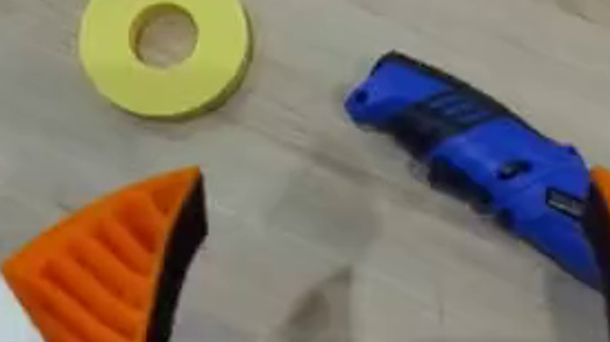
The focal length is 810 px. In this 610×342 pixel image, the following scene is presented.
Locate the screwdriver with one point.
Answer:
(482, 156)

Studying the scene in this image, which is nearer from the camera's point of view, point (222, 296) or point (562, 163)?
point (562, 163)

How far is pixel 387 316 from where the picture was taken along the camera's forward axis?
0.425 m

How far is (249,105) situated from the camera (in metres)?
0.449

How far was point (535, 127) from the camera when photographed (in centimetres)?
44.0

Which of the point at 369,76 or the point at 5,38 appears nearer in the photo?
the point at 369,76

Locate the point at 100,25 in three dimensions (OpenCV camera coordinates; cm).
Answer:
(-10.9, -7.9, 44.4)

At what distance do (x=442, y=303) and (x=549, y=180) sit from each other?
0.087 m

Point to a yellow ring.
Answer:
(165,36)

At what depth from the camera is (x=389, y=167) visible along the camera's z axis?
440 mm

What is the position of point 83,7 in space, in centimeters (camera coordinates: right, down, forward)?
(-12.3, -9.2, 46.3)

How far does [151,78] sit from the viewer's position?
0.438 m

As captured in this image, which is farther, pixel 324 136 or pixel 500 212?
pixel 324 136

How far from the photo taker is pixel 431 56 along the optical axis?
1.476ft

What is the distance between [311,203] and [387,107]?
2.65 inches

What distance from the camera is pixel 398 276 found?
429mm

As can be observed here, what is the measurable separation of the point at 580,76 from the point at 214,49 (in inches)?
8.01

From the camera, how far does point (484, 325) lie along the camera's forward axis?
0.422 m

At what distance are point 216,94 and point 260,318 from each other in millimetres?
120
